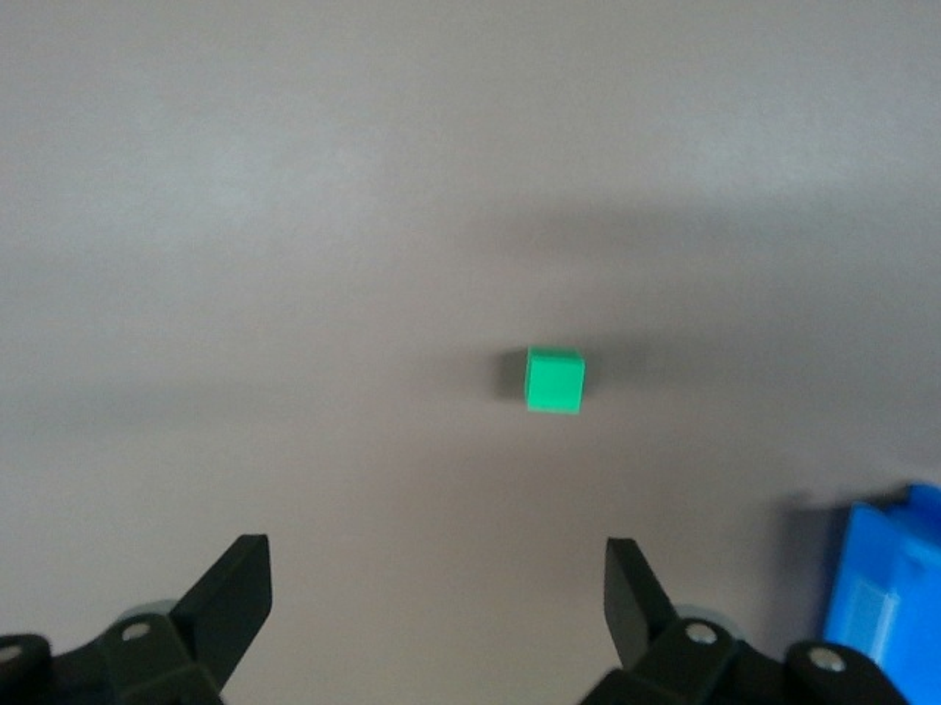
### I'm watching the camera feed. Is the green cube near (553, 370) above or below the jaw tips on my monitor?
above

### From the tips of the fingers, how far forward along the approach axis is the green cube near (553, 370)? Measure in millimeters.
212 millimeters

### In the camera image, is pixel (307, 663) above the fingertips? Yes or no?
no

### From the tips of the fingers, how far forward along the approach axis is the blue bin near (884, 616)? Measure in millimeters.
215 millimeters

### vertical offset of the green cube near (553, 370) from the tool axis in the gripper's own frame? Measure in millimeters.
up: 36 millimeters

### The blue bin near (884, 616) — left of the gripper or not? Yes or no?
no

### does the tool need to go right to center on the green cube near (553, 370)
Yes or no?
yes

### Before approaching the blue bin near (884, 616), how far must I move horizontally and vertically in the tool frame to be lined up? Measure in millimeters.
right: 292 millimeters, down: 135 millimeters

